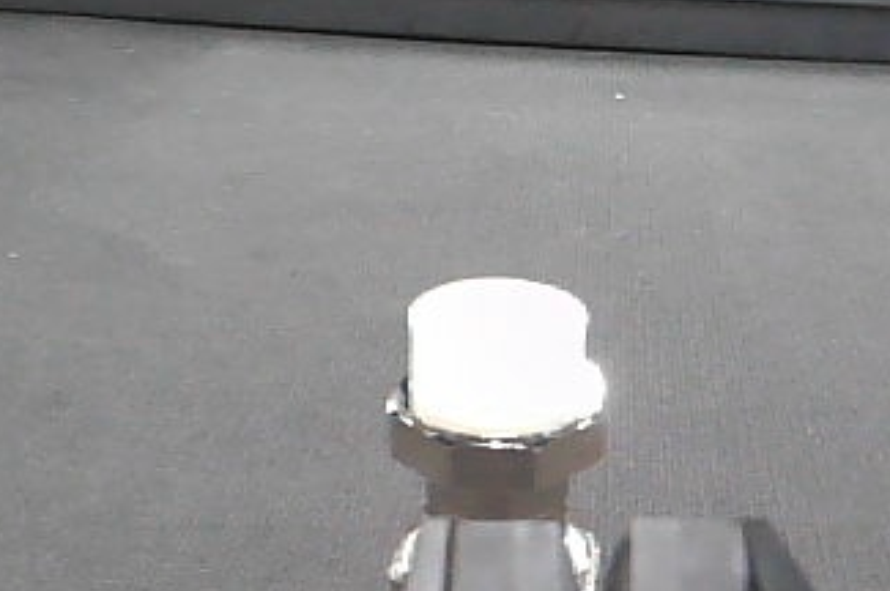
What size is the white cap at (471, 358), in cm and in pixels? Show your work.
Real span ≈ 3.7 cm
Edge pixels: (409, 358), (584, 358)
Apparent span = 584 - 409 = 175 px
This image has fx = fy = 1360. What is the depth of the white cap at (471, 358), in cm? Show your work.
Distance from the camera = focal length × real span / apparent span = 1360 × 3.7 / 175 = 28.8 cm
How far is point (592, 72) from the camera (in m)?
0.867
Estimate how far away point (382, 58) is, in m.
0.879
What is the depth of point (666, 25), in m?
0.935
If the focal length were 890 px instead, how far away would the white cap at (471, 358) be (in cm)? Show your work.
Distance from the camera = focal length × real span / apparent span = 890 × 3.7 / 175 = 18.8 cm
